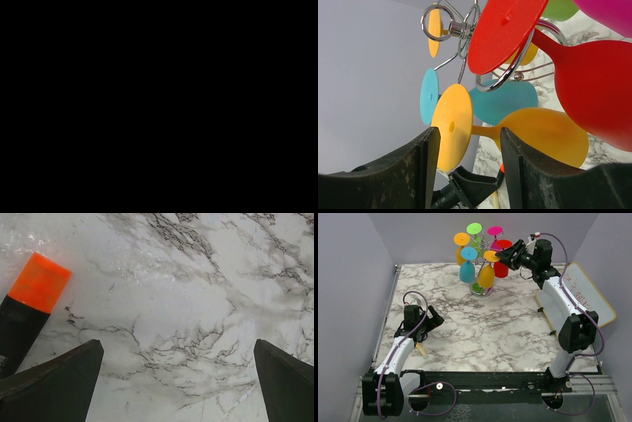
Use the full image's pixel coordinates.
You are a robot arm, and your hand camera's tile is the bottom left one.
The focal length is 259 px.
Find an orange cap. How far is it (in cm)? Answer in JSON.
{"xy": [39, 283], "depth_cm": 16.4}
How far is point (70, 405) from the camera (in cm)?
10.9
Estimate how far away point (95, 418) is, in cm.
21.2
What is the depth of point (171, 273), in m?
0.23
